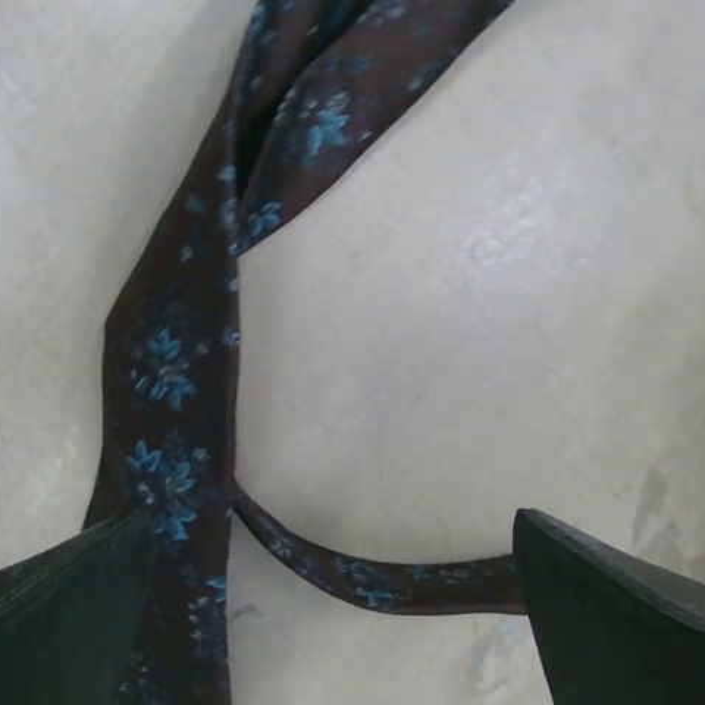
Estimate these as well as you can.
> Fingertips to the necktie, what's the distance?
about 0.139 m
